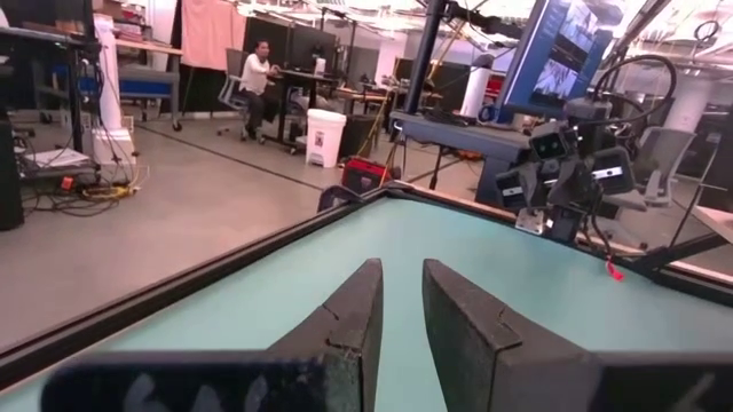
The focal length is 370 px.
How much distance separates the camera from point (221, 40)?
Its depth is about 184.7 inches.

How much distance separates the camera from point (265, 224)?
Its depth is about 104.4 inches.

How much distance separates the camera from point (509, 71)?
Its depth is about 38.6 inches.

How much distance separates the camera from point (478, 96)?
Its depth is about 57.8 inches.

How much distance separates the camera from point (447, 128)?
Its depth is about 47.0 inches.

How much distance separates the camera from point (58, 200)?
Its depth is about 94.9 inches.

